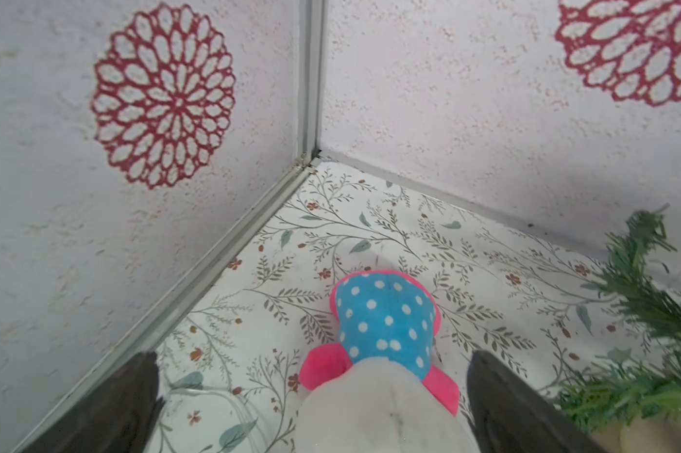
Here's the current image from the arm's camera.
How far should the end effector advance along its axis to be level with the plush toy near 381,375?
approx. 3.4 inches
Would you say the plush toy near 381,375 is left or right of the gripper?
right
